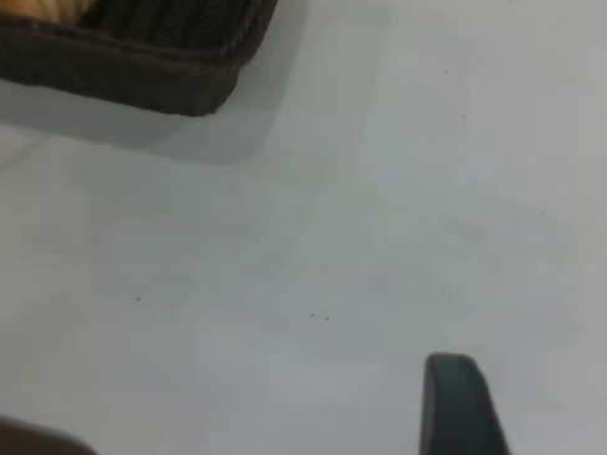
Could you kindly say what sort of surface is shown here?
It is a smooth, pale grey or whitish surface with a few dark specks.
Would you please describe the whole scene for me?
A mostly empty, pale surface with a few small dark specks fills the view. Part of a dark, woven-looking container holding something yellowish sits at the top left, and a dark gripper finger reaches in at the bottom right. Another dark, blurry shape shows at the bottom left corner.
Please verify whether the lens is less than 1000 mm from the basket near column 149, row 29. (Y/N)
Y.
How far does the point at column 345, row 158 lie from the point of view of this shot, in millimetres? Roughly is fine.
524
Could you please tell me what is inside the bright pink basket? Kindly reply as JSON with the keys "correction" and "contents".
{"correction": "The basket is dark brown or black, not bright pink.", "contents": "Something pale yellow and orange-brown is partly visible inside it."}
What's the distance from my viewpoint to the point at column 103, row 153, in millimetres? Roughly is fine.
516
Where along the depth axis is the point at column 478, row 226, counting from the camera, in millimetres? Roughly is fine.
501
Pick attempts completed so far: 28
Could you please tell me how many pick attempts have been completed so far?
28 pick attempts.
